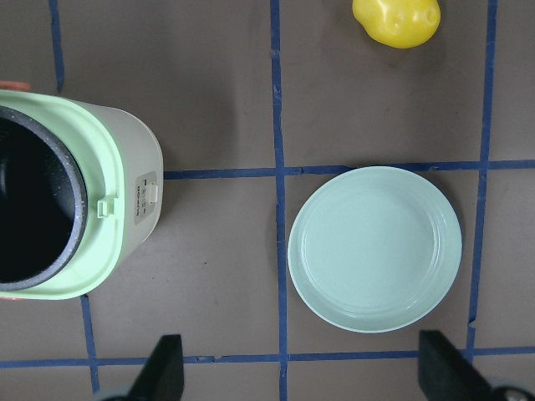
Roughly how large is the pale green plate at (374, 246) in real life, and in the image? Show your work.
True size: about 20.2 cm
Edge pixels: (288, 249), (461, 249)
Size in pixels = 461 - 288 = 173 px
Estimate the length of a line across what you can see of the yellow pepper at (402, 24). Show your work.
True size: about 7.6 cm
Edge pixels: (361, 24), (438, 24)
Size in pixels = 438 - 361 = 77 px
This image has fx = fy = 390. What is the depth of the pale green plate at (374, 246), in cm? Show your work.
Depth = focal length * true size / size in pixels = 390 * 20.2 / 173 = 45.5 cm
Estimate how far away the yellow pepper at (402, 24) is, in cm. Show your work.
Depth = focal length * true size / size in pixels = 390 * 7.6 / 77 = 38.5 cm
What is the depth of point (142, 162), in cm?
35.0
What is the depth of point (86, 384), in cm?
50.6
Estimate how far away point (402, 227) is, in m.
0.459
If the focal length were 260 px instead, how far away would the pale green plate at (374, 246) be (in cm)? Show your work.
Depth = focal length * true size / size in pixels = 260 * 20.2 / 173 = 30.4 cm
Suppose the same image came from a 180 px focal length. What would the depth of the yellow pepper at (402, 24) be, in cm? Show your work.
Depth = focal length * true size / size in pixels = 180 * 7.6 / 77 = 17.8 cm
